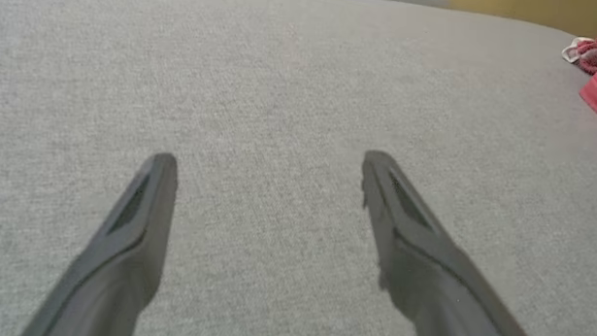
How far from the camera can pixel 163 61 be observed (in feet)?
0.793

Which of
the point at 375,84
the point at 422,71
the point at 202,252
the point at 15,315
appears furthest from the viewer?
the point at 422,71

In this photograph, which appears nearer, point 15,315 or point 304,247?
point 15,315

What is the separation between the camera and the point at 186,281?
0.158 metres

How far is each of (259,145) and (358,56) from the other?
0.129m

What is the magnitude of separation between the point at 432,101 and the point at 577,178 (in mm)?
92

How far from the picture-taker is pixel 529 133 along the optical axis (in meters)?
0.303

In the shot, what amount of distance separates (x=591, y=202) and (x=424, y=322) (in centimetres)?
23.5

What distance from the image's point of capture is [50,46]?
8.88 inches

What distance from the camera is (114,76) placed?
220mm

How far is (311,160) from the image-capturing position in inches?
8.55

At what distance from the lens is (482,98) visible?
12.54 inches

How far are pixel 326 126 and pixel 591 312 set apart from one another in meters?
0.140

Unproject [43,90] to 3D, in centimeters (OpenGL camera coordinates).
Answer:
(-11.2, 3.4, -19.9)

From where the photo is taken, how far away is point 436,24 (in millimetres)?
425

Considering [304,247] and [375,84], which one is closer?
[304,247]

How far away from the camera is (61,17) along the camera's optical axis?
25.0 cm

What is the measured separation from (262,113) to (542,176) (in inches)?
6.29

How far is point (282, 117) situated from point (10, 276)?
0.137m

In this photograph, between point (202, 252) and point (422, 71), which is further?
point (422, 71)

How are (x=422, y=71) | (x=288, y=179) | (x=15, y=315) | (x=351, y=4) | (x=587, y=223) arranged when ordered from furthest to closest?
(x=351, y=4), (x=422, y=71), (x=587, y=223), (x=288, y=179), (x=15, y=315)

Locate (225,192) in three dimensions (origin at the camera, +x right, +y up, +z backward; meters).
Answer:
(-0.029, -0.010, -0.189)

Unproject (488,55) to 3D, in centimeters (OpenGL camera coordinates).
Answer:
(15.7, 9.3, -39.5)
